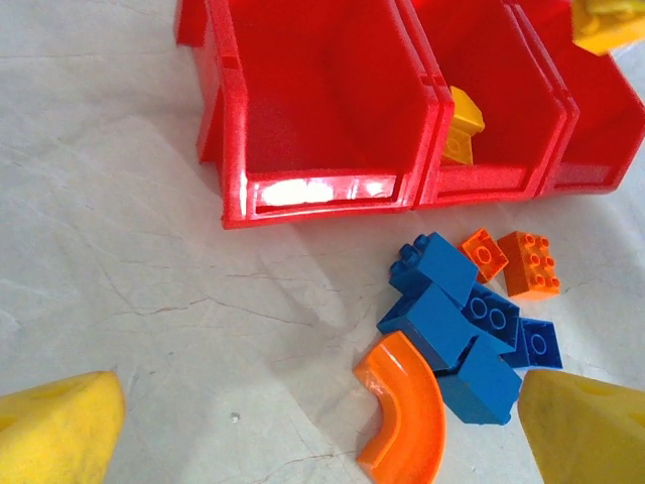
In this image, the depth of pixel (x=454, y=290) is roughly 236 mm.
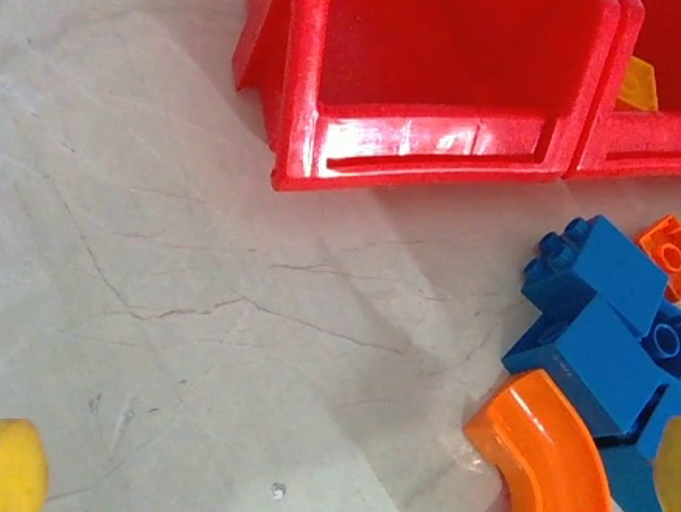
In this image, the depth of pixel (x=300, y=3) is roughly 163 mm.
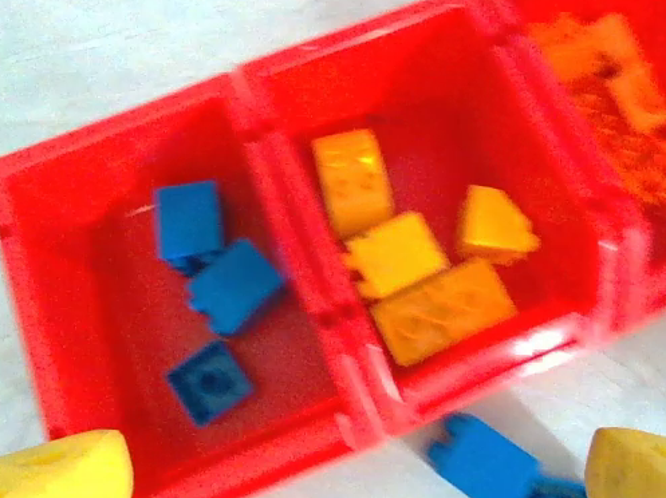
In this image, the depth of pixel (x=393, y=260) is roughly 258 mm.
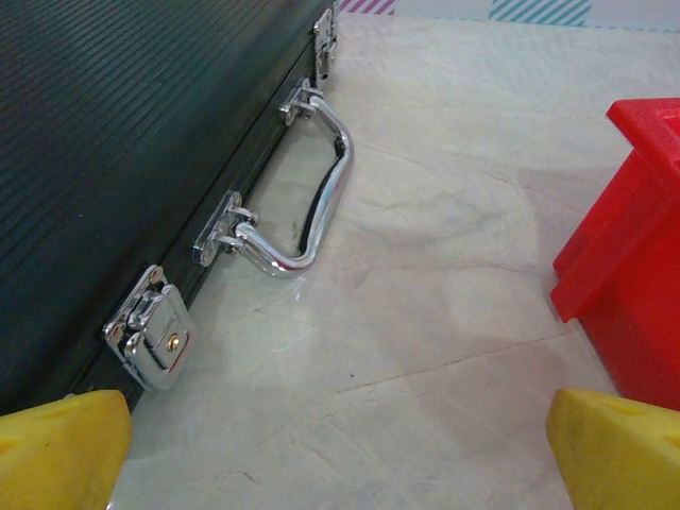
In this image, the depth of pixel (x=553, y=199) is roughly 220 mm.
